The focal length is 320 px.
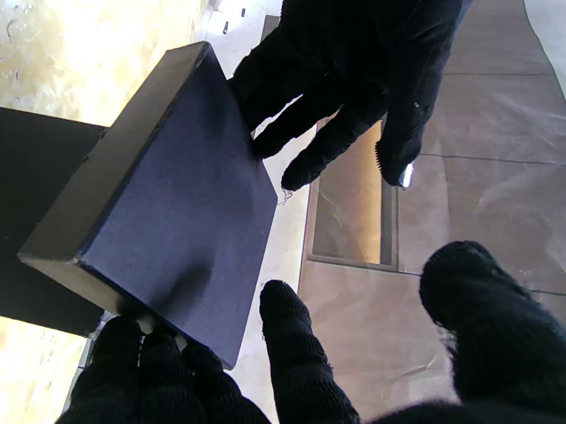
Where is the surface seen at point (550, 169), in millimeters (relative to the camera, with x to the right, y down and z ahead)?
(468, -74, 601)

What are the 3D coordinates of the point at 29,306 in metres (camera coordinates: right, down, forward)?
(-0.151, 0.057, 0.179)

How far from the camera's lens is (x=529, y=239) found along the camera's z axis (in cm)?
54.6

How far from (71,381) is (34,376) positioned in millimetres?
101

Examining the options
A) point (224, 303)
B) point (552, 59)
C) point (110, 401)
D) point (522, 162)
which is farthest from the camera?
point (552, 59)

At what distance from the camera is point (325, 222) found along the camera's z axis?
590 mm

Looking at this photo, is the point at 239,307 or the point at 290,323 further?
the point at 239,307

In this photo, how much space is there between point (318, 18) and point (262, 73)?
0.048 meters

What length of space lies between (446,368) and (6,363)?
558mm

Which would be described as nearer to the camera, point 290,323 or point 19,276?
point 290,323

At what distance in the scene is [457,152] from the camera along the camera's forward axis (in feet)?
2.057

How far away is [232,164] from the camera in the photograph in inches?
6.92

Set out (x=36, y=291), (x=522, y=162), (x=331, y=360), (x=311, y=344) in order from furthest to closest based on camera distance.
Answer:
1. (x=522, y=162)
2. (x=331, y=360)
3. (x=36, y=291)
4. (x=311, y=344)

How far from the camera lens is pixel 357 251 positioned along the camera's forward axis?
22.01 inches

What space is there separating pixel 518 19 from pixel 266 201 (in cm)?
96.3

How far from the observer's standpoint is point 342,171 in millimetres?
639

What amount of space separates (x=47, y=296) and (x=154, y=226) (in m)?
0.127

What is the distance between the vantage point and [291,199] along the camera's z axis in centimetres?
61.3

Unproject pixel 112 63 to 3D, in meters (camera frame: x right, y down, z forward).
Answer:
(-0.217, -0.188, 0.390)

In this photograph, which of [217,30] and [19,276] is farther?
[217,30]

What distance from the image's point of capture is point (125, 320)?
116 mm

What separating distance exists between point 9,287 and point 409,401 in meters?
0.509

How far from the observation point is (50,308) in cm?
18.1
